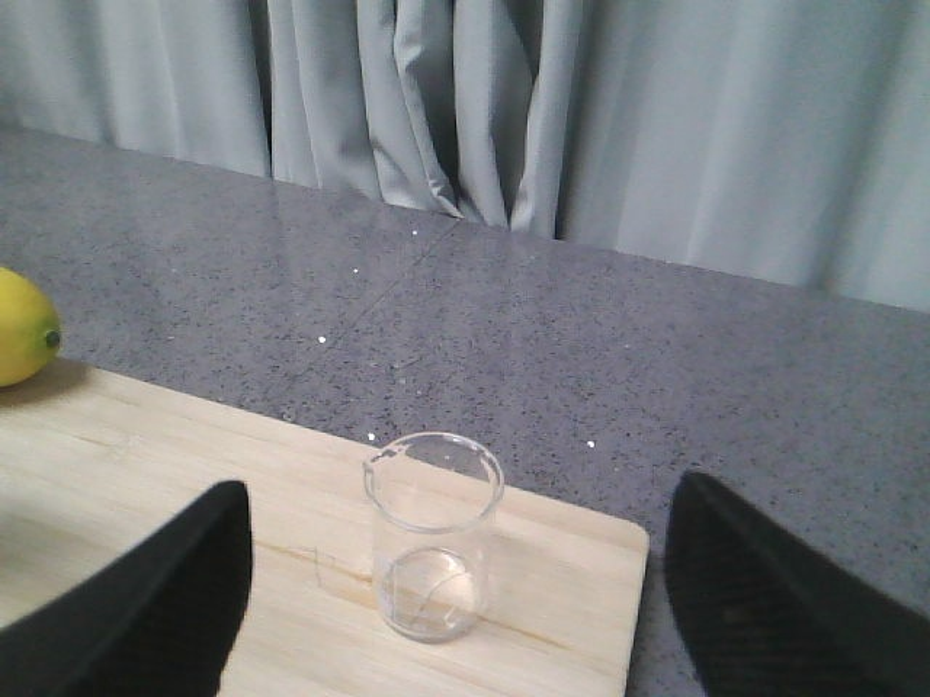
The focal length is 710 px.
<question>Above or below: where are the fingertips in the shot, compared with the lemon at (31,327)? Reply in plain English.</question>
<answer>In the shot, the fingertips are below the lemon at (31,327).</answer>
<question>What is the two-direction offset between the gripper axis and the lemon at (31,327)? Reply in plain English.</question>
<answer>Go 210 mm to the left and 49 mm down.</answer>
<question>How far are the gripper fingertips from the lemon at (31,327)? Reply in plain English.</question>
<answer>316 mm from the fingertips.</answer>
